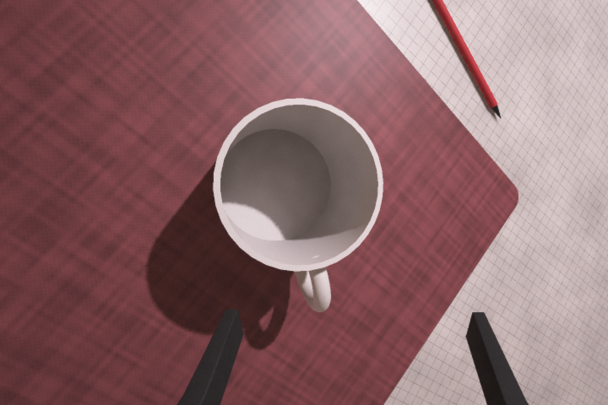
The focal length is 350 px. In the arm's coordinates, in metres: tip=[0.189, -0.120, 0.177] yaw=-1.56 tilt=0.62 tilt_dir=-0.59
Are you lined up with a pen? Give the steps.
Pen: pixel (466, 55)
Where the gripper would land, going straight down: (277, 246)
Offset right in the image ≈ 0.163 m
Offset up in the image ≈ 0.161 m
Image right, in the arm's axes = (cos(yaw), sin(yaw)) = (cos(-1.56), sin(-1.56)) = (0.011, -1.000)
Image up, in the arm's axes = (-sin(yaw), cos(yaw)) = (1.000, 0.011)
Move = offset right × image right + offset up × image up = 0.163 × (0.011, -1.000) + 0.161 × (1.000, 0.011) = (0.163, -0.161) m
New position = tip + move = (0.189, -0.120) + (0.163, -0.161) = (0.352, -0.281) m
Distance to move = √(0.163² + (-0.161)²) = 0.229 m
Lined up (within 0.02 m)? 0.229 ≥ 0.02, so no
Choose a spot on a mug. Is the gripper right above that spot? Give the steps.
Mug: pixel (299, 189)
Where the gripper would land, going straight down: (277, 246)
Offset right in the image ≈ 0.015 m
Offset up in the image ≈ 0.043 m
Image right, in the arm's axes = (cos(yaw), sin(yaw)) = (cos(-1.56), sin(-1.56)) = (0.011, -1.000)
Image up, in the arm's axes = (-sin(yaw), cos(yaw)) = (1.000, 0.011)
Move = offset right × image right + offset up × image up = 0.015 × (0.011, -1.000) + 0.043 × (1.000, 0.011) = (0.043, -0.015) m
New position = tip + move = (0.189, -0.120) + (0.043, -0.015) = (0.232, -0.135) m
Distance to move = √(0.043² + (-0.015)²) = 0.046 m
Lined up (within 0.02 m)? 0.046 ≥ 0.02, so no
